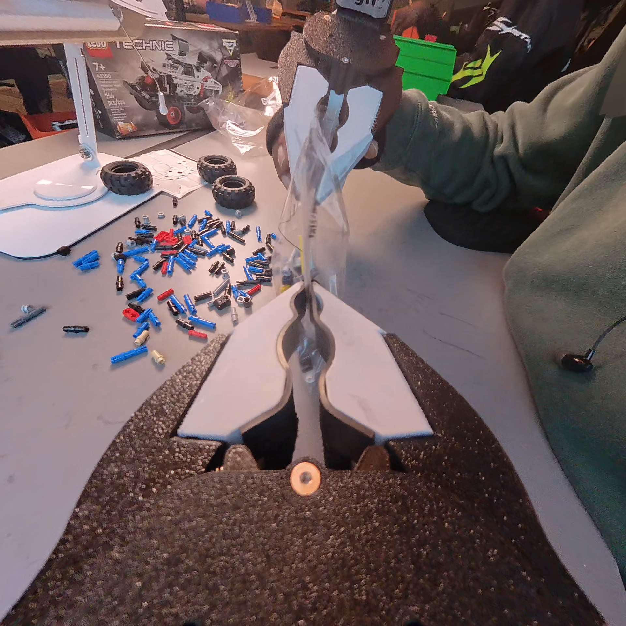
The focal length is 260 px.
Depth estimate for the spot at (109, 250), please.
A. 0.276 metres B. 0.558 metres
A
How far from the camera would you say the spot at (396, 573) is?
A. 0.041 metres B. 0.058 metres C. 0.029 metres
A
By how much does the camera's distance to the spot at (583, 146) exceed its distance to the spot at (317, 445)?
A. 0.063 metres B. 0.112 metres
B
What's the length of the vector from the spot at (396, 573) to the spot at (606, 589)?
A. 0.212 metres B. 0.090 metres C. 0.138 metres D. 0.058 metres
A
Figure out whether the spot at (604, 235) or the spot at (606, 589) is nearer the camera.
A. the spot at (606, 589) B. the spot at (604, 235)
A
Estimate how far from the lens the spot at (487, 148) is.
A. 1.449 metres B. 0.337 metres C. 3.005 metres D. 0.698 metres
B
